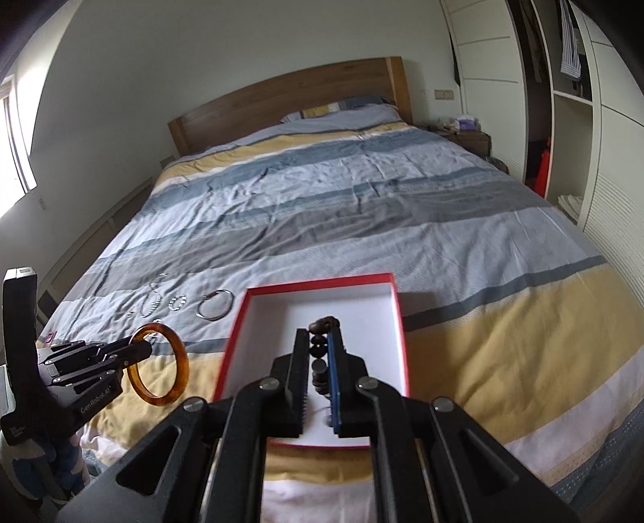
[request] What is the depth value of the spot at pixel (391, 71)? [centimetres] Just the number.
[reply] 127.5
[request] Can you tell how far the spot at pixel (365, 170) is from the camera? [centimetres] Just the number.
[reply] 72.2
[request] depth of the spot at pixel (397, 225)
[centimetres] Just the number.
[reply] 44.3
